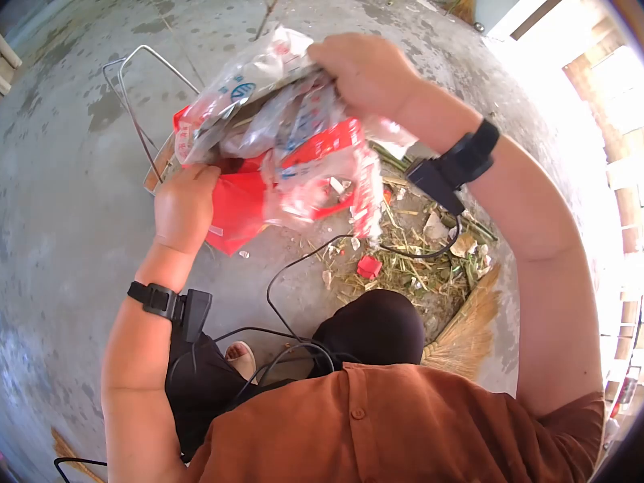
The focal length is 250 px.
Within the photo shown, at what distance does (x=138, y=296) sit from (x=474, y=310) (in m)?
1.06

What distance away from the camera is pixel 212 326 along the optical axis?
659 mm

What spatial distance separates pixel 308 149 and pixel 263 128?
0.187ft

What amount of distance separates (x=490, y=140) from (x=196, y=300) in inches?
14.18

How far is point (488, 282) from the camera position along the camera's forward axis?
0.86m

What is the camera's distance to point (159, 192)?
255 millimetres

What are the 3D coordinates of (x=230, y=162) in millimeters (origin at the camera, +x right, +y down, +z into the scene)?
(-157, -137, 395)

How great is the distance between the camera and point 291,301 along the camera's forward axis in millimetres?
737

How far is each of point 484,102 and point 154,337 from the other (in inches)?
67.31

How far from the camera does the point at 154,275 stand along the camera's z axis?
0.24 m

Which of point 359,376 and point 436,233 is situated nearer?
point 359,376

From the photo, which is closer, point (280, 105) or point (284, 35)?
point (280, 105)

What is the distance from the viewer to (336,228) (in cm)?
77.7

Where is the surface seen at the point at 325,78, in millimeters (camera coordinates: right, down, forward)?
(7, -179, 229)

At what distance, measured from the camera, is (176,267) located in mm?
264

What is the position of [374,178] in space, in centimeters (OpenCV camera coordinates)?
(6.2, -7.2, 27.8)

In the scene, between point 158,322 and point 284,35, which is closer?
point 158,322

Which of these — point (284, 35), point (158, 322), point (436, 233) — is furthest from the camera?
point (436, 233)

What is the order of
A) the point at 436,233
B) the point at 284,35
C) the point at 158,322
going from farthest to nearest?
1. the point at 436,233
2. the point at 284,35
3. the point at 158,322

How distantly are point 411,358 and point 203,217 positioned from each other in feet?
1.30

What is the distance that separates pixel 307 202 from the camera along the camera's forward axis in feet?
1.30

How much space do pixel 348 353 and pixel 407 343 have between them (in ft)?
0.33

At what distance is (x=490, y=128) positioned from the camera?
0.565 feet
